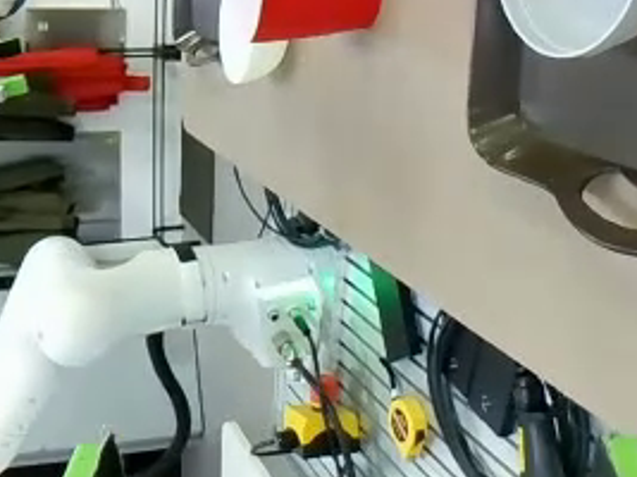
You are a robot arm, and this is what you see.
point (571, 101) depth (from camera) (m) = 0.46
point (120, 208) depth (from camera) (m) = 4.52
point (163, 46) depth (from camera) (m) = 4.24
